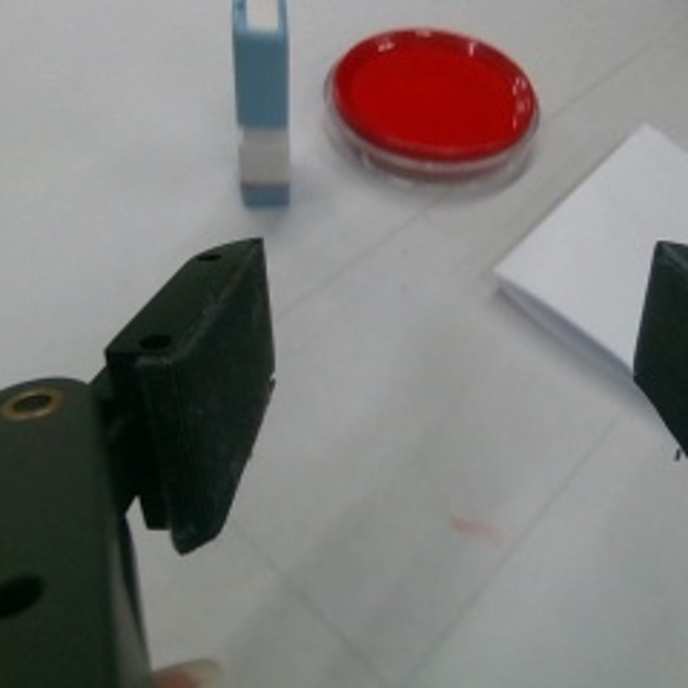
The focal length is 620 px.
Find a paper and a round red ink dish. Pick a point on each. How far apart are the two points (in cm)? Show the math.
Paper: pixel (655, 196), depth ≈ 21.8 cm
Round red ink dish: pixel (431, 93), depth ≈ 23.0 cm
Difference across the image ≈ 8.8 cm
Depth difference = 23.0 − 21.8 = 1.2 cm
Total distance = √(difference across the image² + depth difference²) = √(8.8² + 1.2²) = 8.9 cm
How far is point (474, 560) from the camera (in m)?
0.15
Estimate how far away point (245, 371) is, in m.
0.10
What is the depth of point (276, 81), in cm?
17.3
